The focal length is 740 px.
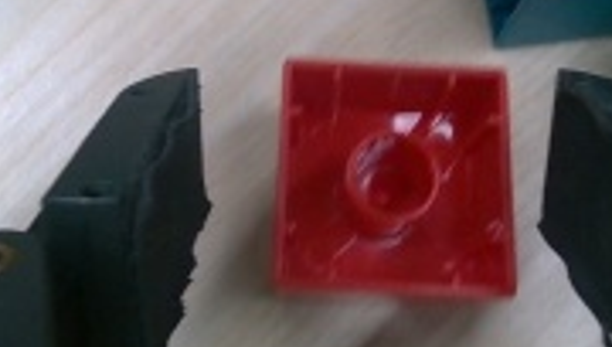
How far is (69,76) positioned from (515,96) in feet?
0.255

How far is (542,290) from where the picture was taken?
4.74 inches

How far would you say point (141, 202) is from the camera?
0.071 meters

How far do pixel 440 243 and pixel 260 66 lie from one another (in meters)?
0.043

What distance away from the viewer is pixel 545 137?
0.126 meters

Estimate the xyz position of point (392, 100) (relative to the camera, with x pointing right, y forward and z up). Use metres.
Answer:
(0.012, 0.102, 0.010)

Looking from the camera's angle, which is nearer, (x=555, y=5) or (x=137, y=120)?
(x=137, y=120)

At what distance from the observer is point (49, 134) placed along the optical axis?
12.6cm

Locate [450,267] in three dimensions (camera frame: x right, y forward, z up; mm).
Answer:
(22, 114, -14)

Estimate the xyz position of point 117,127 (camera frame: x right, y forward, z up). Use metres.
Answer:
(-0.021, 0.082, 0.005)

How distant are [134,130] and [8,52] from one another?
61mm

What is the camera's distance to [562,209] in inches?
3.57

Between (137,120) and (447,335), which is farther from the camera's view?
(447,335)

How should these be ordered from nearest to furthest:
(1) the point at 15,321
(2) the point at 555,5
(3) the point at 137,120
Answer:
(1) the point at 15,321 < (3) the point at 137,120 < (2) the point at 555,5

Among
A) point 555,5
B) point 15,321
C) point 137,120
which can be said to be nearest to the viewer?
point 15,321

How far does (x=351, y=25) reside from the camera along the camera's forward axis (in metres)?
0.130

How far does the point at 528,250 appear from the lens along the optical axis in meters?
0.122

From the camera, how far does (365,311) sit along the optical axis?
0.119 m

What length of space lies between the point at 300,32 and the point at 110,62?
3.4 centimetres

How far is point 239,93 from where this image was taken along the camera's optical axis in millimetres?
127

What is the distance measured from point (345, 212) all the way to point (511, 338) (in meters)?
0.035

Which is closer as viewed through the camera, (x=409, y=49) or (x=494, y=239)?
(x=494, y=239)

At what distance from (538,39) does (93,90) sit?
0.078 m
